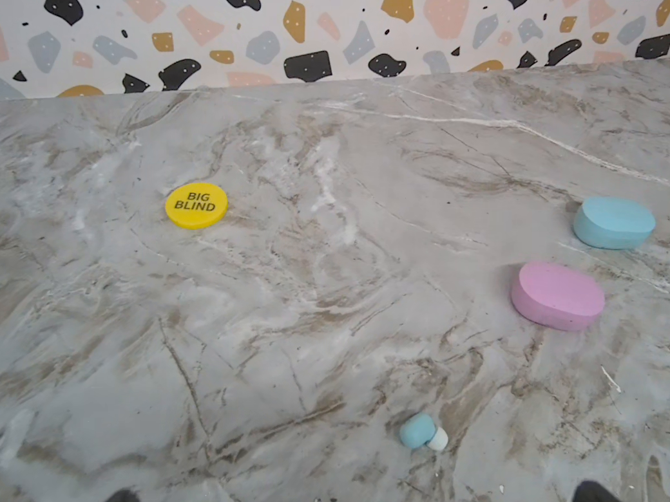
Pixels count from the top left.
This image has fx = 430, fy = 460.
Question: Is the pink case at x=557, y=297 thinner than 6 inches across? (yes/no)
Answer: yes

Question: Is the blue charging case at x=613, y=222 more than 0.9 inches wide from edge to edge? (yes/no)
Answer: yes

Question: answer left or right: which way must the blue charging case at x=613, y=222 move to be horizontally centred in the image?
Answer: left

